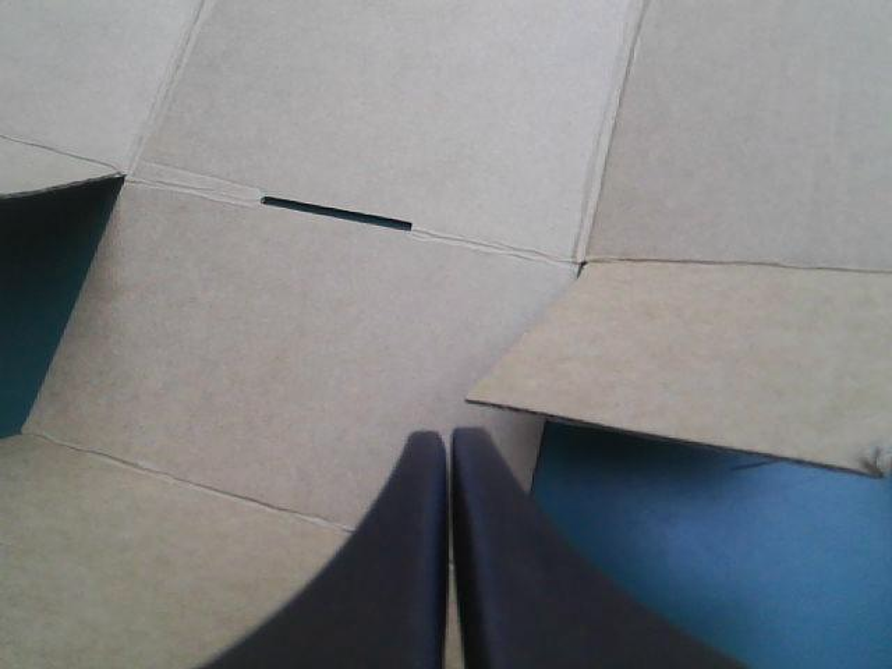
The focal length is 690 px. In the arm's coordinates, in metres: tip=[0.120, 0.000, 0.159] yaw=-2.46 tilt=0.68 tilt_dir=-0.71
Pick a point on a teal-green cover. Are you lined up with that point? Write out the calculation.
Teal-green cover: pixel (697, 559)
Spot straight below the gripper: (490, 494)
Gap right in the image ≈ 0.056 m
Gap up in the image ≈ -0.018 m
Image right, in the arm's axes = (cos(yaw), sin(yaw)) = (cos(-2.46), sin(-2.46)) = (-0.777, -0.630)
Image up, in the arm's axes = (-sin(yaw), cos(yaw)) = (0.630, -0.777)
Move = gap right * image right + gap up * image up = 0.056 * (-0.777, -0.630) + (-0.018) * (0.630, -0.777) = (-0.055, -0.021) m
Target = tip + move = (0.120, 0.000) + (-0.055, -0.021) = (0.065, -0.021) m
Length of the move = sqrt((-0.055)^2 + (-0.021)^2) = 0.059 m
Lined up (within 0.02 m)? 0.059 >= 0.02, so no
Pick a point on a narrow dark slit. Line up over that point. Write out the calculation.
Narrow dark slit: pixel (336, 212)
Spot straight below the gripper: (490, 494)
Gap right in the image ≈ -0.048 m
Gap up in the image ≈ 0.096 m
Image right, in the arm's axes = (cos(yaw), sin(yaw)) = (cos(-2.46), sin(-2.46)) = (-0.777, -0.630)
Image up, in the arm's axes = (-sin(yaw), cos(yaw)) = (0.630, -0.777)
Move = gap right * image right + gap up * image up = -0.048 * (-0.777, -0.630) + 0.096 * (0.630, -0.777) = (0.098, -0.044) m
Target = tip + move = (0.120, 0.000) + (0.098, -0.044) = (0.218, -0.044) m
Length of the move = sqrt(0.098^2 + (-0.044)^2) = 0.107 m
Lined up already (within 0.02 m)? 0.107 >= 0.02, so no
